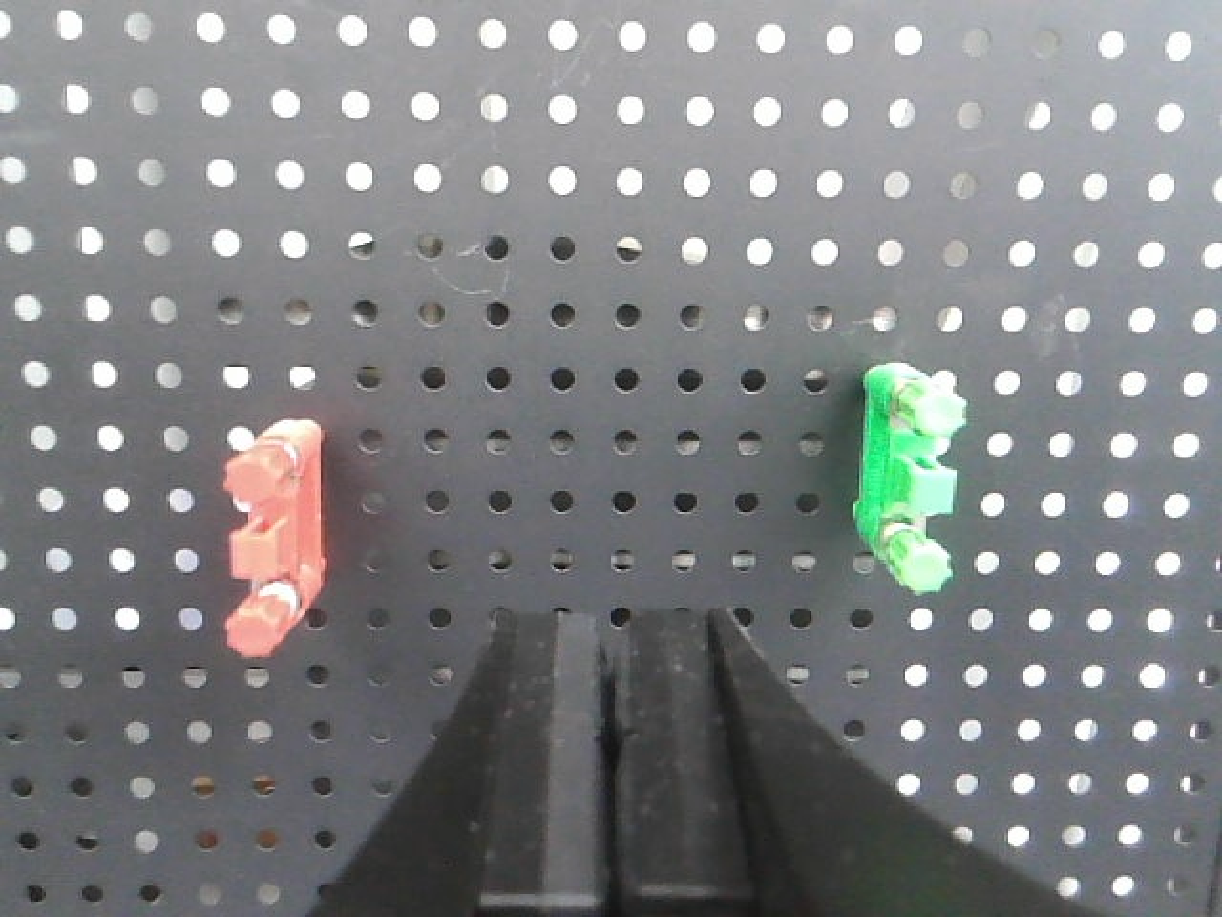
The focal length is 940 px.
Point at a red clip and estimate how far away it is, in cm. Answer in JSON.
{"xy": [273, 541], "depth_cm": 20.5}
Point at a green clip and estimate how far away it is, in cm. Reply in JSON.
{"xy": [907, 480], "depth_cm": 21.0}
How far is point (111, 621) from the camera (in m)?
0.248
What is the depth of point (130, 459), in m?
0.239
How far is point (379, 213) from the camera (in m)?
0.231
